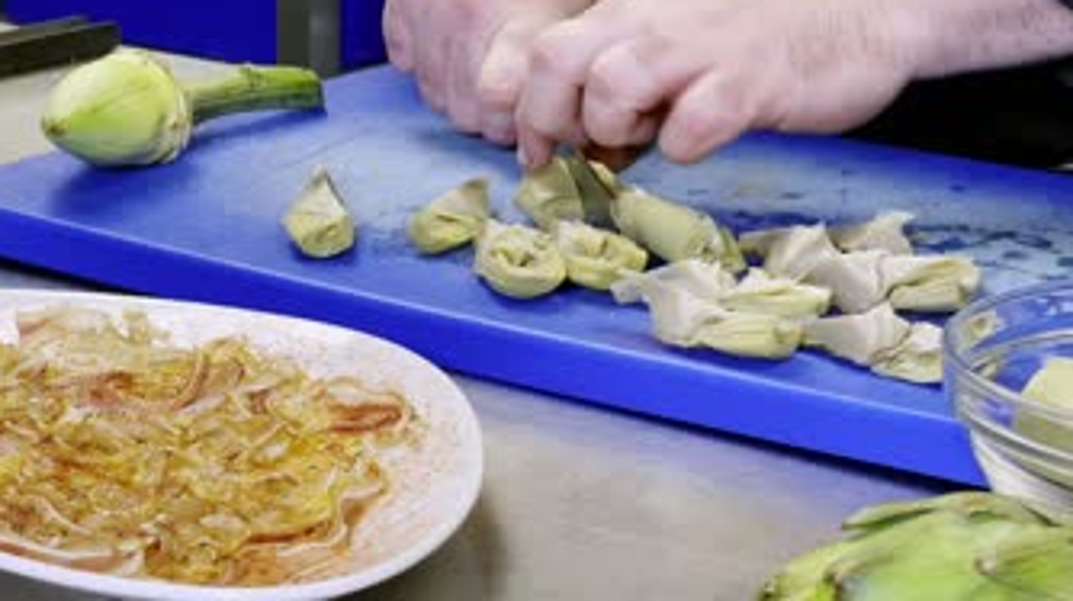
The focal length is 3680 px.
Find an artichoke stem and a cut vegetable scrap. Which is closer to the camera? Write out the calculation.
Artichoke stem: pixel (255, 91), depth: about 142.9 cm
Cut vegetable scrap: pixel (708, 313), depth: about 117.3 cm
Compare the depths: 117.3 < 142.9
Closer: cut vegetable scrap
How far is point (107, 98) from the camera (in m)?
1.34
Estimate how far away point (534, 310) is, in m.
1.21
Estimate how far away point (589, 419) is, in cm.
116.1
